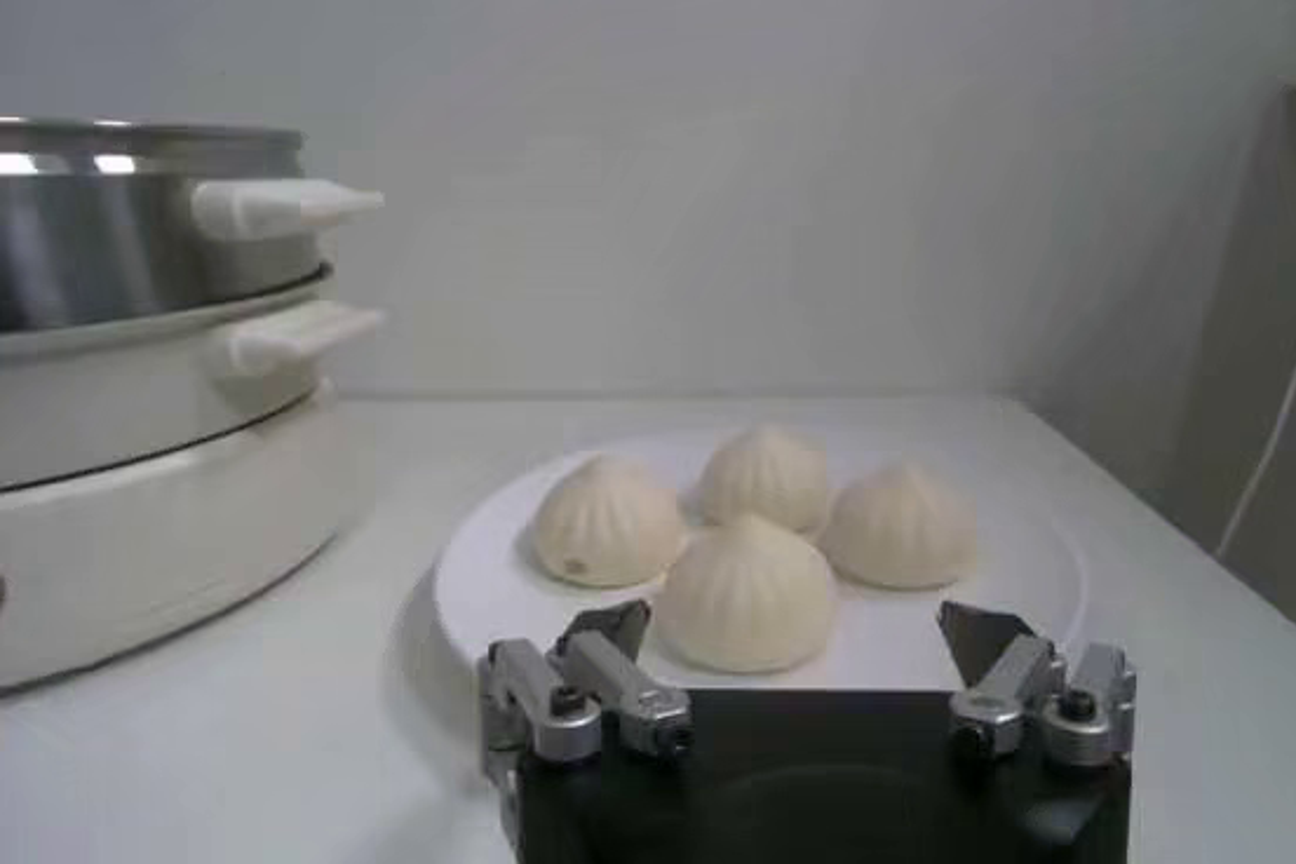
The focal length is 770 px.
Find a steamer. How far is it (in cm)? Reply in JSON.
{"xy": [151, 376], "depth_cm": 30.4}
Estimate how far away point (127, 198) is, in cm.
29.1
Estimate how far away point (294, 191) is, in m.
0.340
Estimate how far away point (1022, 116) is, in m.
0.606
